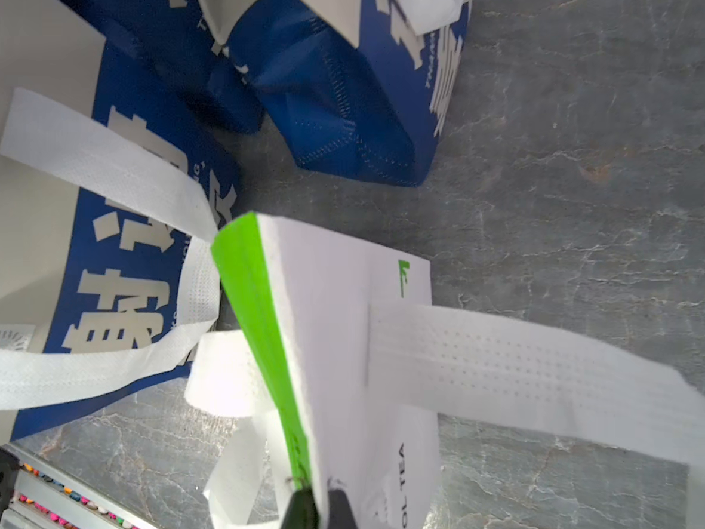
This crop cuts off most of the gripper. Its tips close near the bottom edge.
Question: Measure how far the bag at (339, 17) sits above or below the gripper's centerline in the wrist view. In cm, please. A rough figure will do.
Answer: up 11

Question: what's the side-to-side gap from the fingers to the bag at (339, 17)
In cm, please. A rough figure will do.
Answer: right 1

